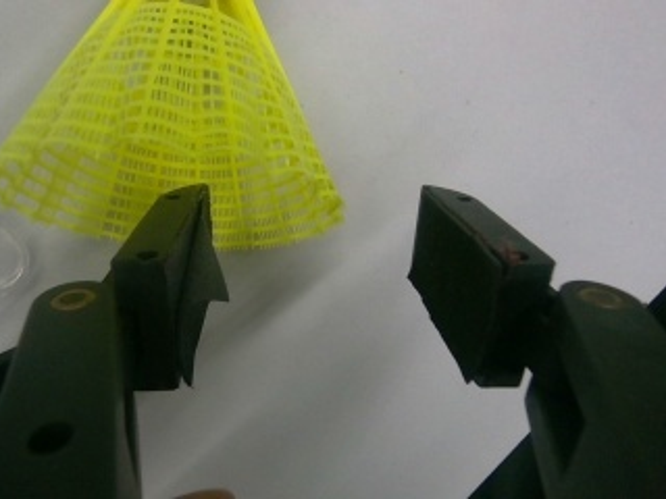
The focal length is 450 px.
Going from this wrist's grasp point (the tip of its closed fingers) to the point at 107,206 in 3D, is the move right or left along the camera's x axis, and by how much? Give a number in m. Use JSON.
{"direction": "left", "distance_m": 0.050}

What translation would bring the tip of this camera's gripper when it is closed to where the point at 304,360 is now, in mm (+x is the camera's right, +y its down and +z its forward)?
(-3, 37, 23)

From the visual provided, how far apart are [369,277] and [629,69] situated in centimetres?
11.5

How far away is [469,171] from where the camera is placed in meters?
0.143

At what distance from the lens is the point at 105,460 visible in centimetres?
4.5

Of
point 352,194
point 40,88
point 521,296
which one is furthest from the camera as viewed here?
point 352,194

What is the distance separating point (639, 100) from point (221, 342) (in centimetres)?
16.0

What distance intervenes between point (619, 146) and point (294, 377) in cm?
13.4

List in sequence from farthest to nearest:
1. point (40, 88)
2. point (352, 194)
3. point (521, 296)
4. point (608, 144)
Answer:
1. point (608, 144)
2. point (352, 194)
3. point (40, 88)
4. point (521, 296)

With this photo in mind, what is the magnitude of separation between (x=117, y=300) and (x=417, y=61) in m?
0.108

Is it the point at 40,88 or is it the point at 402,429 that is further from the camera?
the point at 402,429

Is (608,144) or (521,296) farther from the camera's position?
(608,144)

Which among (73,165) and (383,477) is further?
(383,477)

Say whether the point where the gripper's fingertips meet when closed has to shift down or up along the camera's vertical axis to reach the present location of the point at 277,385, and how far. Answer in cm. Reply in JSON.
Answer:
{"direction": "down", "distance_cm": 4.4}

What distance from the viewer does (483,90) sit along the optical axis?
0.142 meters

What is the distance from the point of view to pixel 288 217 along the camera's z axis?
11.9cm

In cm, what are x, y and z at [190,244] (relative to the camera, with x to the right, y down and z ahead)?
(-2.7, -0.1, 8.4)

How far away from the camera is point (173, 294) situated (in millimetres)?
72

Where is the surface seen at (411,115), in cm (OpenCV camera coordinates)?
(2.3, -3.9, 13.5)

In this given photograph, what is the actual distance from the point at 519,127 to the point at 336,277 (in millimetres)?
76

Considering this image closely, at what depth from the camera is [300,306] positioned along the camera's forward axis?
12.9cm

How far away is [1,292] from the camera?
10.3 centimetres

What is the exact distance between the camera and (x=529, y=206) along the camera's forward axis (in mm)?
152

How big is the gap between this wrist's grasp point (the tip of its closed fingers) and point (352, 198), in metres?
0.028

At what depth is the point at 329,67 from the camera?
0.412 feet

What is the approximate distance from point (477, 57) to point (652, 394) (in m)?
0.111

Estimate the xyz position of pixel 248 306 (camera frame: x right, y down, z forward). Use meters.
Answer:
(-0.024, 0.016, 0.124)
